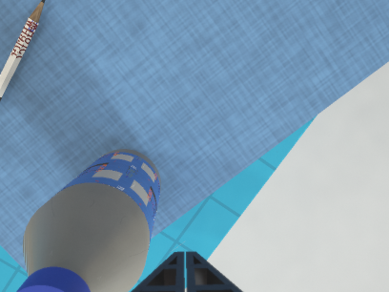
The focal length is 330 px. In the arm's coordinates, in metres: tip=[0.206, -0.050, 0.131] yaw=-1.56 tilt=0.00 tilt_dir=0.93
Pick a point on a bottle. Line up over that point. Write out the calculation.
Bottle: pixel (88, 241)
Going straight down, the gripper lands at: (184, 170)
Offset right in the picture: about -0.046 m
Offset up in the picture: about 0.004 m
Picture right, in the arm's axes = (cos(yaw), sin(yaw)) = (cos(-1.56), sin(-1.56)) = (0.011, -1.000)
Picture up, in the arm's axes = (-sin(yaw), cos(yaw)) = (1.000, 0.011)
Move = offset right * picture right + offset up * picture up = -0.046 * (0.011, -1.000) + 0.004 * (1.000, 0.011) = (0.003, 0.046) m
Target = tip + move = (0.206, -0.050) + (0.003, 0.046) = (0.209, -0.004) m
Distance to move = sqrt(0.003^2 + 0.046^2) = 0.046 m
Lined up to begin with (within 0.02 m)? 0.046 >= 0.02, so no
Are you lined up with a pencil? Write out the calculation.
Pencil: pixel (15, 56)
Going straight down, the gripper lands at: (184, 170)
Offset right in the picture: about -0.138 m
Offset up in the picture: about 0.100 m
Picture right, in the arm's axes = (cos(yaw), sin(yaw)) = (cos(-1.56), sin(-1.56)) = (0.011, -1.000)
Picture up, in the arm's axes = (-sin(yaw), cos(yaw)) = (1.000, 0.011)
Move = offset right * picture right + offset up * picture up = -0.138 * (0.011, -1.000) + 0.100 * (1.000, 0.011) = (0.098, 0.139) m
Target = tip + move = (0.206, -0.050) + (0.098, 0.139) = (0.304, 0.089) m
Distance to move = sqrt(0.098^2 + 0.139^2) = 0.170 m
Lined up (within 0.02 m)? 0.170 >= 0.02, so no
